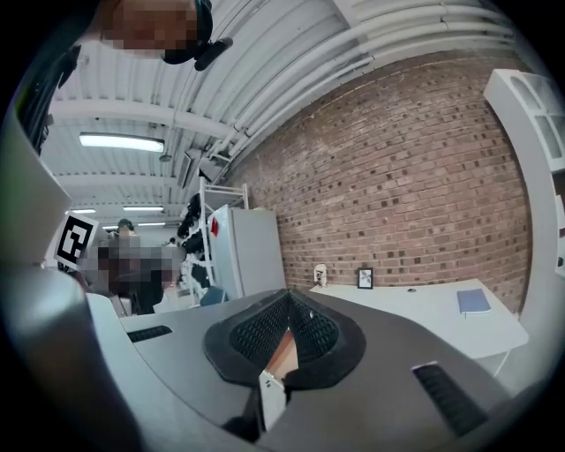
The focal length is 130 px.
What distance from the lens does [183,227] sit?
220.1 centimetres

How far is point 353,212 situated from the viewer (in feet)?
3.023

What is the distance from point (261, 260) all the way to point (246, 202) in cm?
89.9

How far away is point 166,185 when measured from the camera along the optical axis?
233.4 centimetres

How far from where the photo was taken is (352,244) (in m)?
0.929

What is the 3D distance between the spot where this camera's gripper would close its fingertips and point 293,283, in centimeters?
133.9

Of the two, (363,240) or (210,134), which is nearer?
(363,240)

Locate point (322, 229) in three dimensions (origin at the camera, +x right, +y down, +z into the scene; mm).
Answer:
(285, 39, 1093)

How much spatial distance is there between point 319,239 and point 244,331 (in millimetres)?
1096

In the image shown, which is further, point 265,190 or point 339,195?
point 265,190

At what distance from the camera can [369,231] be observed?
0.849m

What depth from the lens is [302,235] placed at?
123.4 cm

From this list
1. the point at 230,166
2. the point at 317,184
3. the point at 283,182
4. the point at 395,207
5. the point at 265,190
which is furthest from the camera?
the point at 230,166

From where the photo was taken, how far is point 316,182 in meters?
1.115

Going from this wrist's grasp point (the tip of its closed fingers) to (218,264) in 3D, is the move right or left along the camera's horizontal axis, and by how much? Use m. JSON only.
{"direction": "left", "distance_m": 0.636}

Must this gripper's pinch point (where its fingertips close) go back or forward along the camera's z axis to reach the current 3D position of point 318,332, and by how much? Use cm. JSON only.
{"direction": "back", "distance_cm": 3.8}

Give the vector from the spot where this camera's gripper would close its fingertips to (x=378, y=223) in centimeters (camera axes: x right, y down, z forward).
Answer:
(61.5, -5.7, 70.1)

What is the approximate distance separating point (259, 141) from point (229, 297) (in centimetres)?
188.2

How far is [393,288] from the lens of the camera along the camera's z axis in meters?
0.704

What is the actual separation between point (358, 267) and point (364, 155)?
2.691ft

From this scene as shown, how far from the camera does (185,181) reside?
89.96 inches

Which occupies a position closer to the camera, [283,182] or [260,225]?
[260,225]

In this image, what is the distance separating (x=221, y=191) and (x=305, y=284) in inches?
55.56

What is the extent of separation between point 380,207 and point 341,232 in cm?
33.8

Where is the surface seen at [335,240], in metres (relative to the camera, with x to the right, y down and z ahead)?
(0.370, 0.128, 1.024)

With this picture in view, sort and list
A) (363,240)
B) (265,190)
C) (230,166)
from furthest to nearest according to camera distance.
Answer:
1. (230,166)
2. (265,190)
3. (363,240)

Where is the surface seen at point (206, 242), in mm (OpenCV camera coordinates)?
(-848, 185, 1245)
